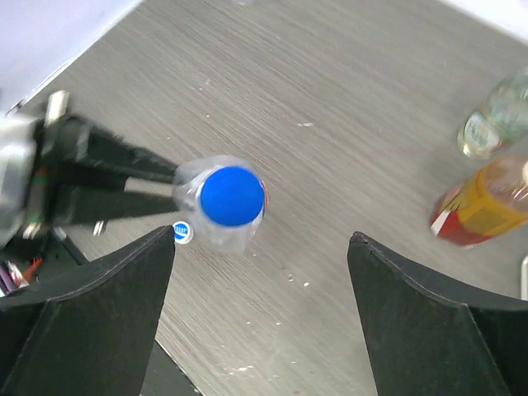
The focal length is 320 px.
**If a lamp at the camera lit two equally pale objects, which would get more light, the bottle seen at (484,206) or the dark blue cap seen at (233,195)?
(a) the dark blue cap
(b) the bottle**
a

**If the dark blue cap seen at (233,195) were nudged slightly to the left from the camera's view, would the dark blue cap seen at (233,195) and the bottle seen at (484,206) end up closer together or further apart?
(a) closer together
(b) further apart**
b

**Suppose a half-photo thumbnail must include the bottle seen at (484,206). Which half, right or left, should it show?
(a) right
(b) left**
a

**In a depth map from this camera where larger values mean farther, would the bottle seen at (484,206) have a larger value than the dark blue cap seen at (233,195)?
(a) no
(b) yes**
b

